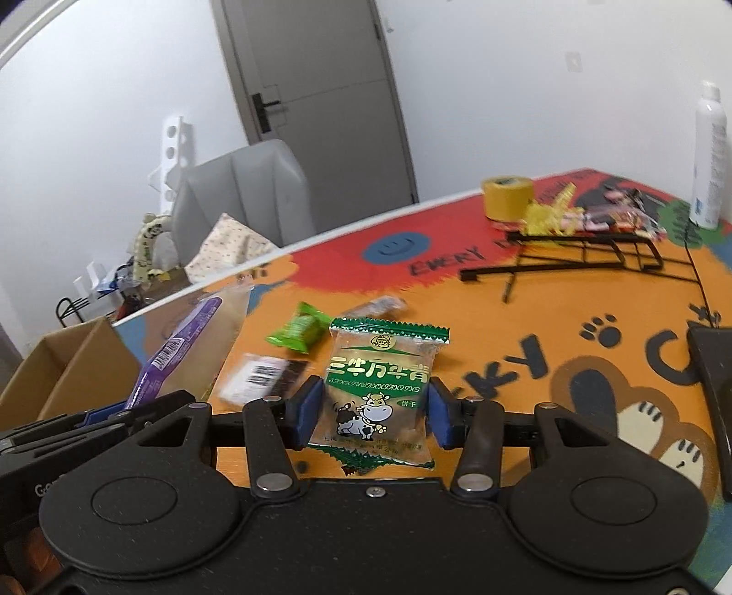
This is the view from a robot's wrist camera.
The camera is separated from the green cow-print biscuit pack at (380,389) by 131mm.
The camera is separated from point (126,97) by 1250mm.
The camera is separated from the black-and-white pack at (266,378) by 258mm.
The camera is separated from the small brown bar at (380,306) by 325mm.
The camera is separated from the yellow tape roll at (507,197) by 440mm.
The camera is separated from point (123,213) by 1563mm.
